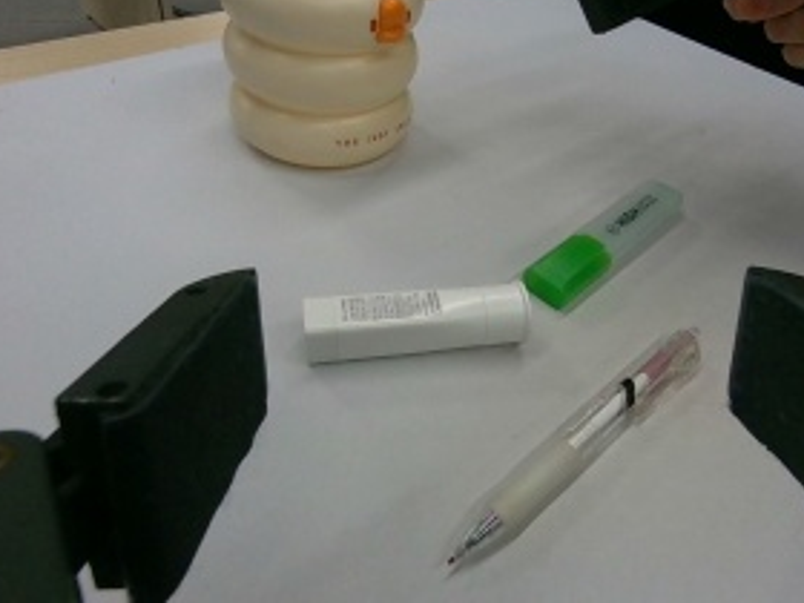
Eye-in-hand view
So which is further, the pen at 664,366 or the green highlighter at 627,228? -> Of the pen at 664,366 and the green highlighter at 627,228, the one farther from the camera is the green highlighter.
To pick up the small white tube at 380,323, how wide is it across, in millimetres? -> To fit around the small white tube at 380,323, the fingers should spread 24 millimetres.
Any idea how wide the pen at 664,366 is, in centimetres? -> Edge to edge, the pen at 664,366 spans 1.6 centimetres.
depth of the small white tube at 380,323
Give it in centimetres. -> The estimated depth of the small white tube at 380,323 from the camera is 23.6 centimetres.
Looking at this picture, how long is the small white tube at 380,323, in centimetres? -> A ruler laid along the small white tube at 380,323 would read about 8.8 centimetres.
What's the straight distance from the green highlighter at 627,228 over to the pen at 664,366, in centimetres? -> distance from the green highlighter at 627,228 to the pen at 664,366 is roughly 8.1 centimetres
